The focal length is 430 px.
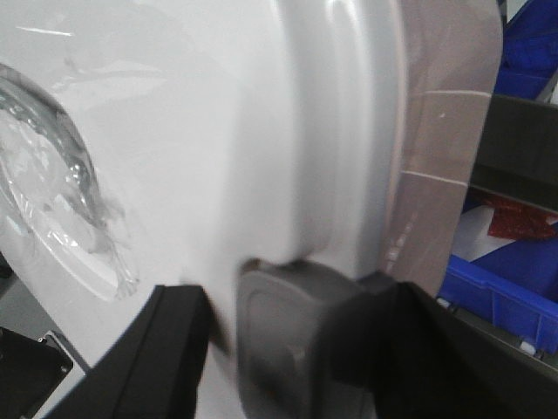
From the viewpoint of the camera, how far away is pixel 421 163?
92 millimetres

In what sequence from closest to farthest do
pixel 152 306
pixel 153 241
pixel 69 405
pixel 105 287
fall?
pixel 69 405 < pixel 152 306 < pixel 153 241 < pixel 105 287

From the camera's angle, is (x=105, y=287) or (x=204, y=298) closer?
(x=204, y=298)

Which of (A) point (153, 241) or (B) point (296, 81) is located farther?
(A) point (153, 241)

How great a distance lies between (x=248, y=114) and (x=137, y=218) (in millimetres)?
63

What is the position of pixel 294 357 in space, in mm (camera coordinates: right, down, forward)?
(3, 31, 83)

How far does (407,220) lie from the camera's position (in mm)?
95

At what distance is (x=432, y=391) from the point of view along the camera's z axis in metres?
0.07

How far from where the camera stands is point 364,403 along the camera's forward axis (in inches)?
3.81

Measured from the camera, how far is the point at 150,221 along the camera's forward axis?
12.2cm

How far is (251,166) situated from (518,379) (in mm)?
58

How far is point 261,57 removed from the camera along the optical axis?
2.92 inches

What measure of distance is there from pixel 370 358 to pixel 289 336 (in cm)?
2.0

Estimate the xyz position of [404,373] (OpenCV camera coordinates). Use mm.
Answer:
(23, 33, 79)

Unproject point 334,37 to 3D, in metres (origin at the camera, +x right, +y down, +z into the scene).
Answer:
(0.009, -0.026, 0.072)

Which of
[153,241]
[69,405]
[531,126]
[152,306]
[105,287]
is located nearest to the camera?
[69,405]

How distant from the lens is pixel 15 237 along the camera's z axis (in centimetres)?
21.5

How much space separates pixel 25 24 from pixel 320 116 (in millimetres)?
101

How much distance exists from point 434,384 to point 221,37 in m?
0.07

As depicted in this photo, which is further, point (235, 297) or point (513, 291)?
point (513, 291)

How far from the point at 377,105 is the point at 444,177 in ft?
0.13

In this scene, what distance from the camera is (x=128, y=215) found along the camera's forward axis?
0.13 metres

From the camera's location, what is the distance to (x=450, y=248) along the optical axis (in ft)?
0.44
